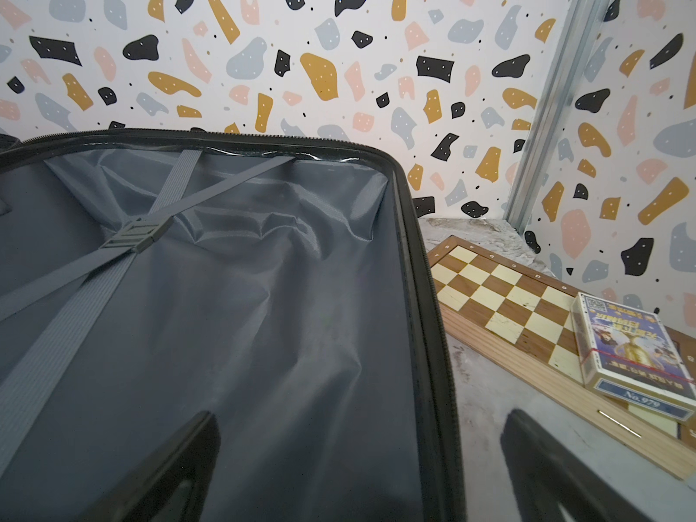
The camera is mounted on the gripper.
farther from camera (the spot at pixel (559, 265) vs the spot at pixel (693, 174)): spot at pixel (559, 265)
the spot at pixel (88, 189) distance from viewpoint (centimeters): 35.9
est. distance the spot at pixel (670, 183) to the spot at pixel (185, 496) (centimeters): 42.8
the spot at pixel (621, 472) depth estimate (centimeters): 18.6
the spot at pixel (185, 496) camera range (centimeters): 8.4
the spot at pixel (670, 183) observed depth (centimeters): 27.1
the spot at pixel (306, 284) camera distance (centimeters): 29.7
